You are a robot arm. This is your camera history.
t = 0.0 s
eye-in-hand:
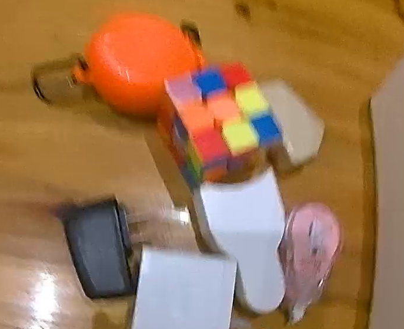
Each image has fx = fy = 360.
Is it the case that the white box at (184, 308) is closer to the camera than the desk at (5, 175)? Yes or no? yes
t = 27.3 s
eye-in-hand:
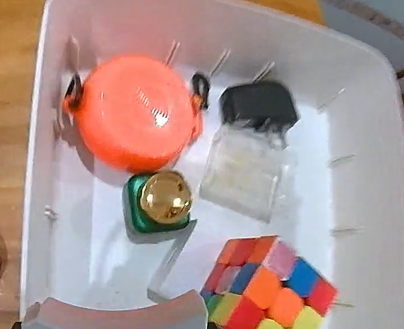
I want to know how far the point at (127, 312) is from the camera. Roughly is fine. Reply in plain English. I'd say 94 millimetres.
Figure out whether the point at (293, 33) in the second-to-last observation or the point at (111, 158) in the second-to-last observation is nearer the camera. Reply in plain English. the point at (111, 158) in the second-to-last observation
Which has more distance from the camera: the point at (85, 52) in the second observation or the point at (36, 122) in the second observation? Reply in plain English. The point at (85, 52) in the second observation is farther.
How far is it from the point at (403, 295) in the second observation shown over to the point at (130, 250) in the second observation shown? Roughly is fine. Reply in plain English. About 196 millimetres.
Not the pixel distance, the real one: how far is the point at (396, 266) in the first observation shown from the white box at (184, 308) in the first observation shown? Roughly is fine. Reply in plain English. Somewhere around 149 millimetres.
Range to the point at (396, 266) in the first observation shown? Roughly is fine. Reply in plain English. The point at (396, 266) in the first observation shown sits about 217 millimetres away.
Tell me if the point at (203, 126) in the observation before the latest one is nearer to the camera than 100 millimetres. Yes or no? no
